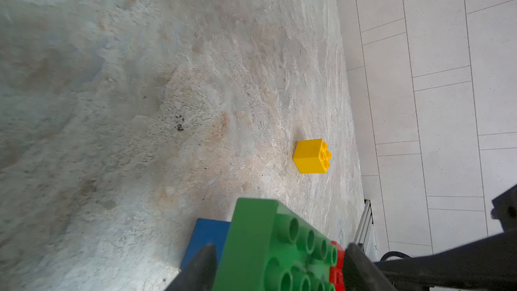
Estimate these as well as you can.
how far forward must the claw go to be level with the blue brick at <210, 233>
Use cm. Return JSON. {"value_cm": 3.6}
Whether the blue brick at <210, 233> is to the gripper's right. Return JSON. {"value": false}
